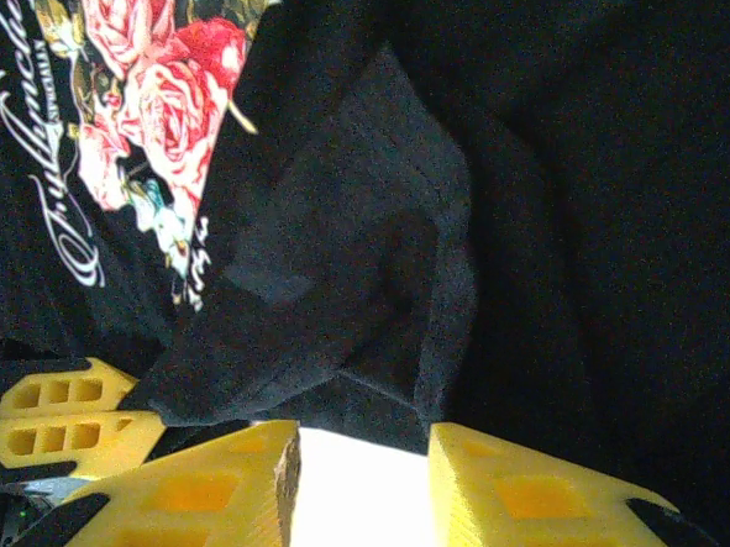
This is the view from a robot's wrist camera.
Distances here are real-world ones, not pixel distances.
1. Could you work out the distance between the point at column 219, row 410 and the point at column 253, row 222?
7.6 centimeters
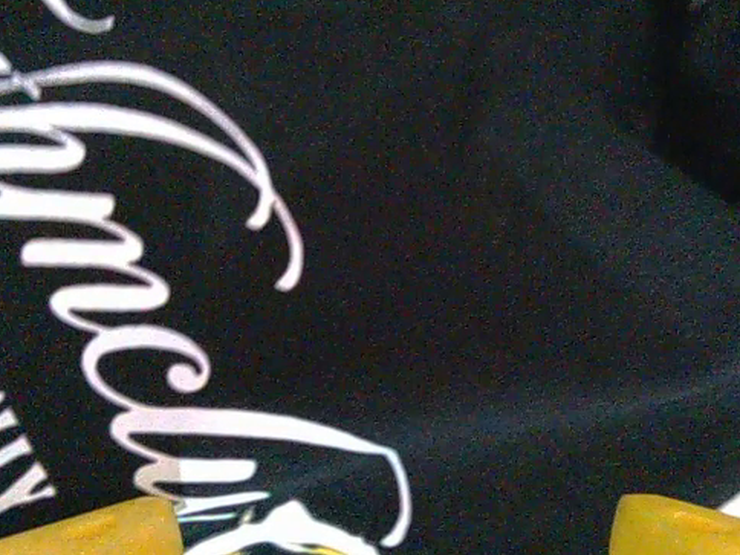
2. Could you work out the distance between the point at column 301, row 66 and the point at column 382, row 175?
3.3 centimeters
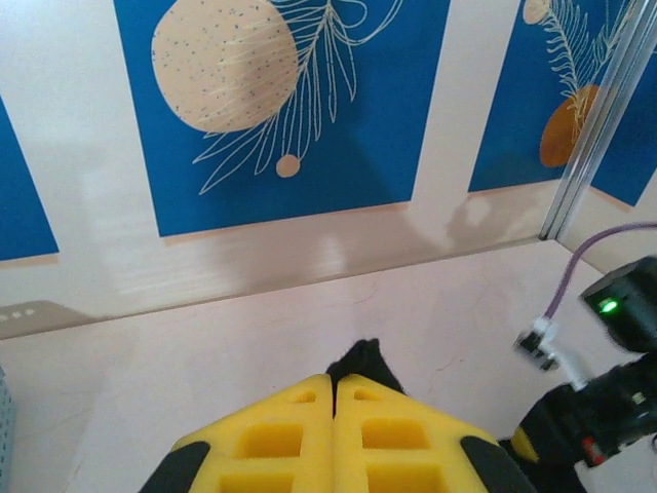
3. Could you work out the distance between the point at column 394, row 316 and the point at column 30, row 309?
52.7 centimeters
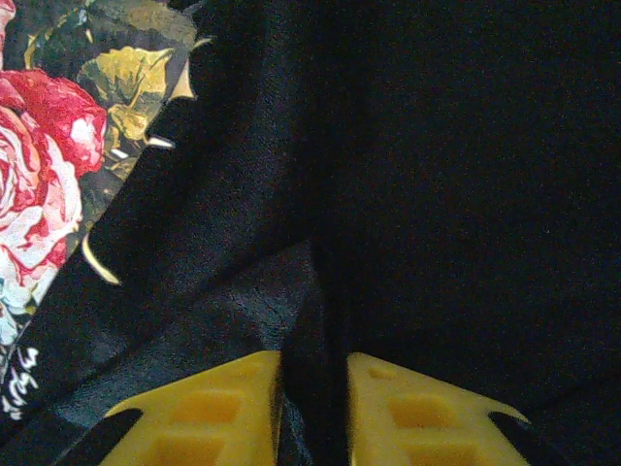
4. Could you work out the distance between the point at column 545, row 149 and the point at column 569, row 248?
2.3 centimeters
